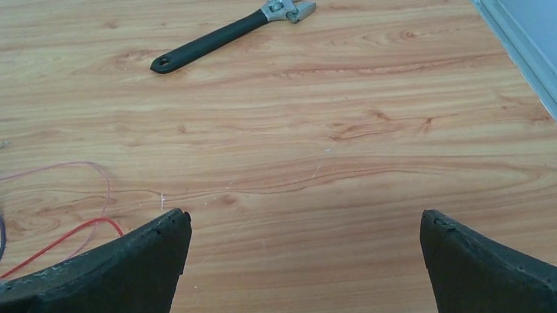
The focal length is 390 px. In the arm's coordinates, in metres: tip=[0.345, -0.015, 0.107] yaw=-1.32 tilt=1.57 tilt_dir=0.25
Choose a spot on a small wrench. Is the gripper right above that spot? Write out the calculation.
Small wrench: at (281, 7)
Where the gripper would land: (300, 310)
Offset right in the image ≈ -0.022 m
Offset up in the image ≈ 0.317 m
Image right, in the arm's axes = (cos(yaw), sin(yaw)) = (cos(-1.32), sin(-1.32)) = (0.248, -0.969)
Image up, in the arm's axes = (-sin(yaw), cos(yaw)) = (0.969, 0.248)
Move = offset right × image right + offset up × image up = -0.022 × (0.248, -0.969) + 0.317 × (0.969, 0.248) = (0.302, 0.100) m
Target = tip + move = (0.345, -0.015) + (0.302, 0.100) = (0.647, 0.085) m
Distance to move = √(0.302² + 0.100²) = 0.318 m
Lined up (within 0.02 m)? 0.318 ≥ 0.02, so no
